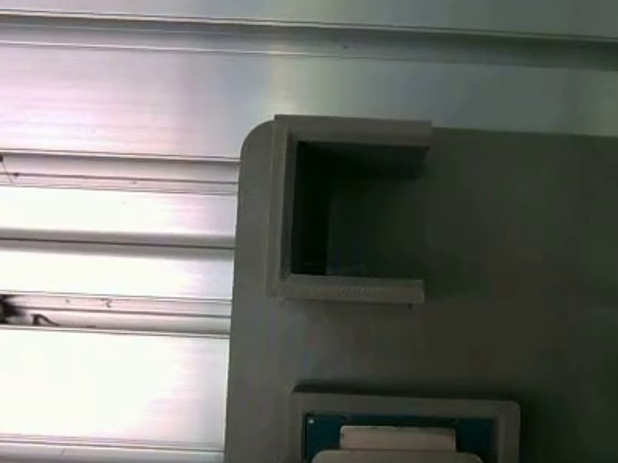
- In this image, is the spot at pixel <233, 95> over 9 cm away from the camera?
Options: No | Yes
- Yes
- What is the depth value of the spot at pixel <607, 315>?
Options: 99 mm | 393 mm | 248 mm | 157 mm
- 157 mm
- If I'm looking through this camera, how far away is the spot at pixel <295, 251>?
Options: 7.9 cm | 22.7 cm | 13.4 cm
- 13.4 cm
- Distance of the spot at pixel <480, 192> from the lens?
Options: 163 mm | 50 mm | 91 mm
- 163 mm
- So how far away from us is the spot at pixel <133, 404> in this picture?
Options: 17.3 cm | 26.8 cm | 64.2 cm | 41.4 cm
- 17.3 cm
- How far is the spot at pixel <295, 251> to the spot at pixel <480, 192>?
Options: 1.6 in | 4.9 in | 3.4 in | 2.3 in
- 2.3 in
